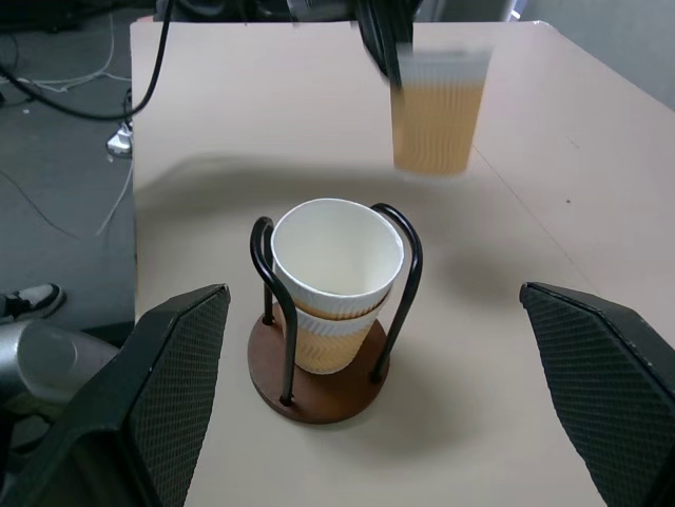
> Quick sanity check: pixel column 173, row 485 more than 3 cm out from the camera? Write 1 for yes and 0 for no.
1
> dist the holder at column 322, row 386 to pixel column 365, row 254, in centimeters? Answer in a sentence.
Going straight from the holder at column 322, row 386 to pixel column 365, row 254 covers 9.9 cm.
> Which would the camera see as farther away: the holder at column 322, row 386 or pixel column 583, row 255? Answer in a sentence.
Of the holder at column 322, row 386 and pixel column 583, row 255, the one sitting further away is pixel column 583, row 255.
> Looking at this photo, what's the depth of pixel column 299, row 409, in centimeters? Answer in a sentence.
The distance from the camera to pixel column 299, row 409 is 27.4 cm.
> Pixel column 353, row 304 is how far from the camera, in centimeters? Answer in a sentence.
The distance from the camera to pixel column 353, row 304 is 20.9 cm.
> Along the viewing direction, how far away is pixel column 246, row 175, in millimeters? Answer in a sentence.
The depth of pixel column 246, row 175 is 437 mm.
